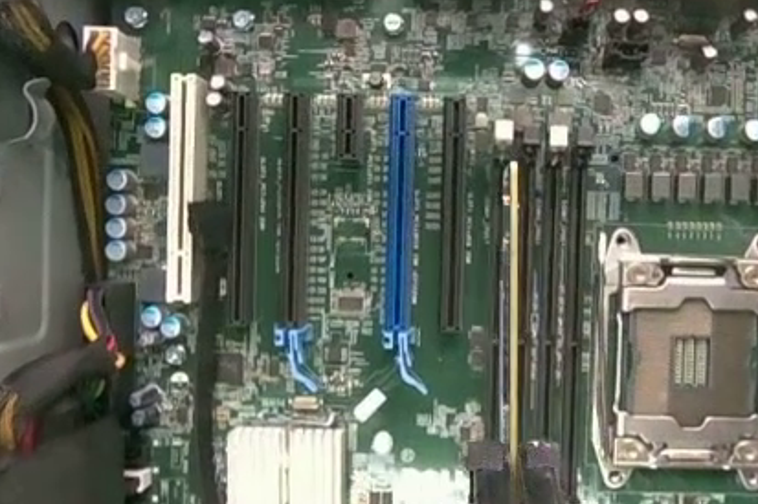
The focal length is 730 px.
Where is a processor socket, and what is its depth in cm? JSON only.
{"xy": [691, 328], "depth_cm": 28.6}
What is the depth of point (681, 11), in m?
0.286
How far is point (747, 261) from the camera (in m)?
0.284
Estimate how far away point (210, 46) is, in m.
0.277
